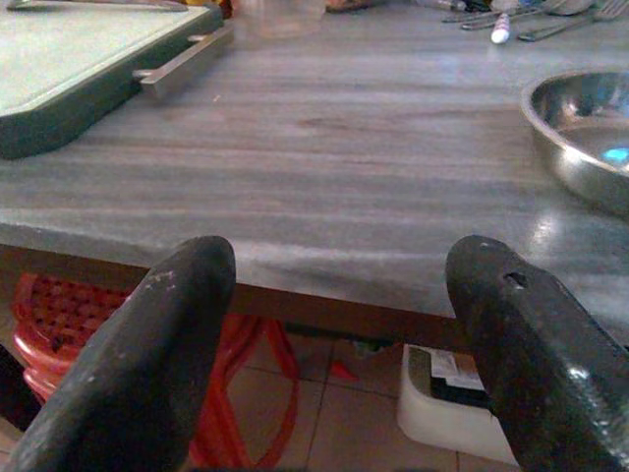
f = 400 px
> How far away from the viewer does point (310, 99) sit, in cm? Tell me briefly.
25.1 cm from the camera.
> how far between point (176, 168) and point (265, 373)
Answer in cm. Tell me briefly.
About 71.6 cm, straight-line.
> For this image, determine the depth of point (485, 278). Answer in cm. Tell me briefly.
I'd say 8.0 cm.
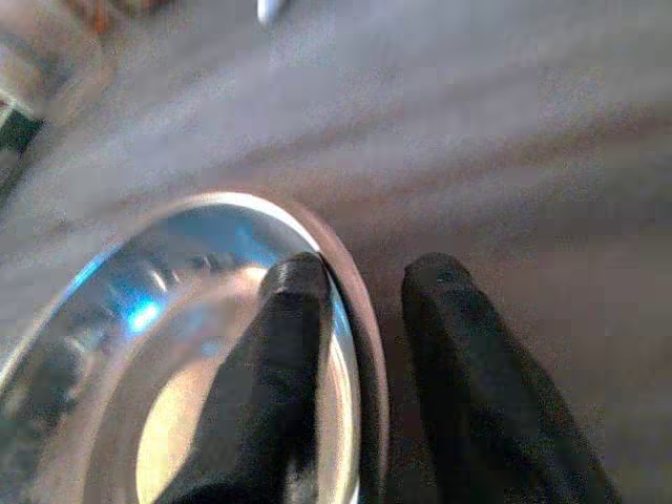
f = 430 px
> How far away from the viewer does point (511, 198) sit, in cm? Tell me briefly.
10.6 cm from the camera.
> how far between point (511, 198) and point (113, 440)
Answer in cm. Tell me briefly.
About 16.4 cm, straight-line.
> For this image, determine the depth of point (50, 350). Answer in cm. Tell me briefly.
I'd say 16.4 cm.
